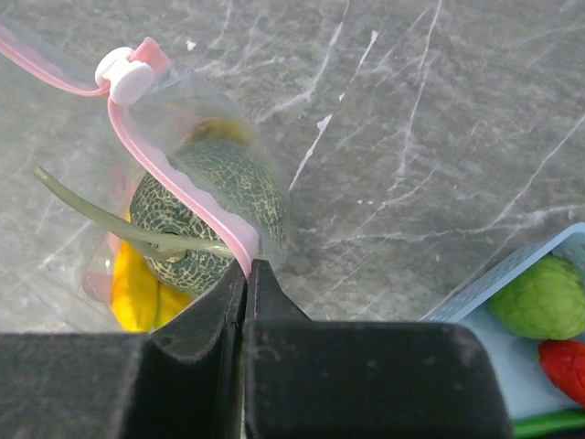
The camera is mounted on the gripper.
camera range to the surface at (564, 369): 13 in
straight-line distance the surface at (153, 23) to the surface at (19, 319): 14 in
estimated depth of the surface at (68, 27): 18 in
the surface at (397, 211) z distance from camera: 16 in
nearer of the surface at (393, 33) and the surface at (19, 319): the surface at (19, 319)
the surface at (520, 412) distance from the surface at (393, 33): 16 in
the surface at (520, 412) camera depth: 15 in
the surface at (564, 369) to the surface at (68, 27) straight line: 24 in
